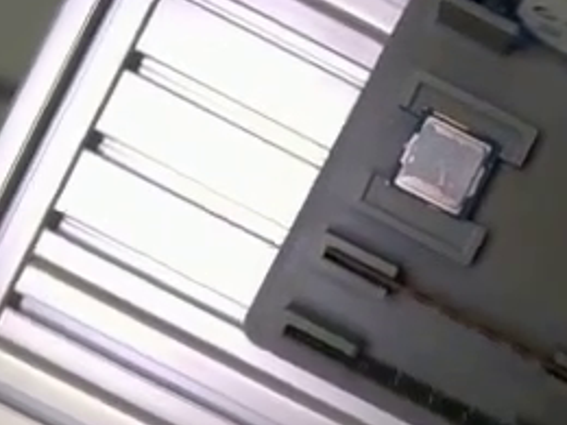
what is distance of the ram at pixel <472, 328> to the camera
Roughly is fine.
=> approx. 14 in
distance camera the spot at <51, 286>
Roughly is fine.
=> approx. 16 in
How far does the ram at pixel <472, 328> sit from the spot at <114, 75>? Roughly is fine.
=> approx. 8 in
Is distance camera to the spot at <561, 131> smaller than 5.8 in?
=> nope
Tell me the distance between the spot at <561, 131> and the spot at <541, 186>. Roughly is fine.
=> approx. 1 in
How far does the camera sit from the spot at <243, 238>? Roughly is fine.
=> approx. 15 in
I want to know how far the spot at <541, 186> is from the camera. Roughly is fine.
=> approx. 14 in
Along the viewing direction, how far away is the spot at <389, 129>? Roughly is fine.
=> approx. 14 in
